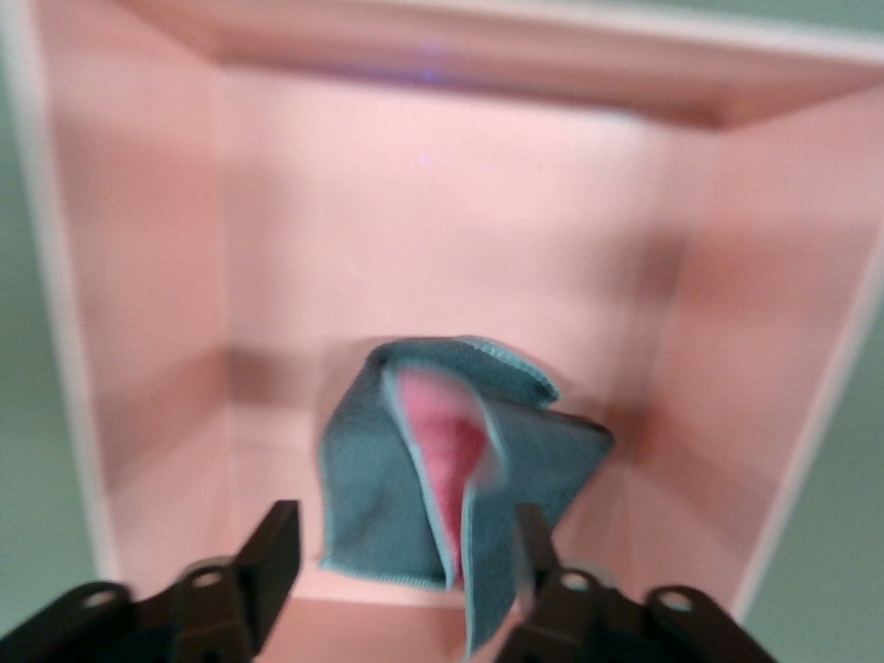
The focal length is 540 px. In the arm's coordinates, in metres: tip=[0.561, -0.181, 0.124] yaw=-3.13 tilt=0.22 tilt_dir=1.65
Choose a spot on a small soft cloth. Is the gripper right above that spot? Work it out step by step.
Small soft cloth: pixel (444, 435)
Where the gripper would land: (416, 398)
Error right in the picture ≈ 0.012 m
Error up in the picture ≈ -0.016 m
Picture right, in the arm's axes = (cos(yaw), sin(yaw)) = (cos(-3.13), sin(-3.13)) = (-1.000, -0.012)
Picture up, in the arm's axes = (-sin(yaw), cos(yaw)) = (0.012, -1.000)
Move = error right × picture right + error up × picture up = 0.012 × (-1.000, -0.012) + (-0.016) × (0.012, -1.000) = (-0.012, 0.016) m
Target = tip + move = (0.561, -0.181) + (-0.012, 0.016) = (0.549, -0.165) m
Distance to move = √((-0.012)² + 0.016²) = 0.02000 m
Lined up (within 0.02 m)? 0.02000 ≥ 0.02, so no
